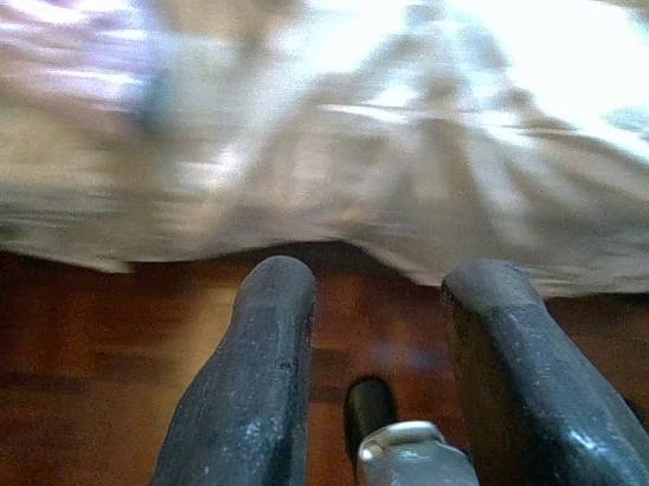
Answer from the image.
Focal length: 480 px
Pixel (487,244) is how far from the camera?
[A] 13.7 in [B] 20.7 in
[A]
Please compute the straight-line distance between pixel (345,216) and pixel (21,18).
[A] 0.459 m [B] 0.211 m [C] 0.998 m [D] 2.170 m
[B]
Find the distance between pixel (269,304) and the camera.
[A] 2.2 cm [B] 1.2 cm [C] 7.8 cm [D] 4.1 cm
[C]
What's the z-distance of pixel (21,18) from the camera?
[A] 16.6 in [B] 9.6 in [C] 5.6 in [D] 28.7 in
[B]
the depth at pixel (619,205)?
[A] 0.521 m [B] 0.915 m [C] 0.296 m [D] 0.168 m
[C]
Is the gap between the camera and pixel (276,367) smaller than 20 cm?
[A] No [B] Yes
[B]
